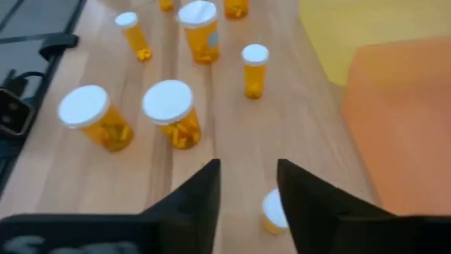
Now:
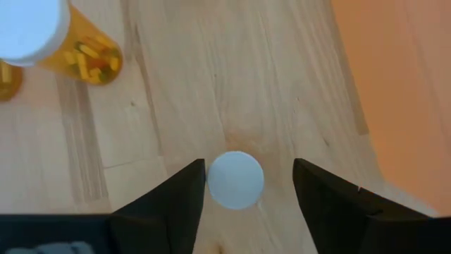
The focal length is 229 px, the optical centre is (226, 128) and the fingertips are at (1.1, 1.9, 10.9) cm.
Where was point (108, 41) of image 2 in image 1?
[196, 122]
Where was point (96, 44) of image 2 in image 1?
[188, 124]
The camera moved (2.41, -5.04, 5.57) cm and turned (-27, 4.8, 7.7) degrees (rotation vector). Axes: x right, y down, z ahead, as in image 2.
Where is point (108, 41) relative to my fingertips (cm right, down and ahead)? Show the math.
Same point in image 1: (196, 122)
Lens distortion: small
Corrected for the turn = (196, 122) rotated by (27, -4.8, -7.7) degrees = (162, 9)
Disparity in x = 162 - 108 = 54 px
Pixels from centre = 162 - 226 = -64 px
Depth = (focal length * move right - pixels from centre * move ahead) / disparity = (229 * 2.41 - (-64) * 5.57) / 54 = (551.89 - (-356.48)) / 54 = 908.37 / 54 = 16.8 cm
Right of the camera ≈ -8.8 cm
Down from the camera ≈ -6.5 cm
From the fingertips = (right, down, depth) - fingertips = (-8.8, -6.5, 16.8) - (1.1, 1.9, 10.9) = (-9.9, -8.4, 5.9) cm
Would the fingertips close on that exact spot? no
